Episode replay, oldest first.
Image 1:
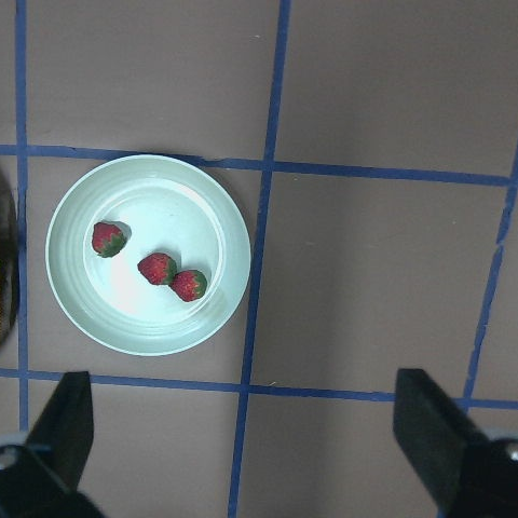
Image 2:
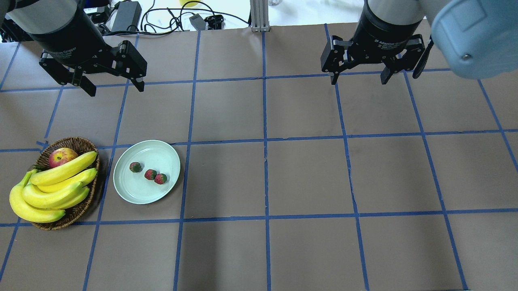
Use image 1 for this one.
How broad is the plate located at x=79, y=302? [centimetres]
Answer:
~19.7cm
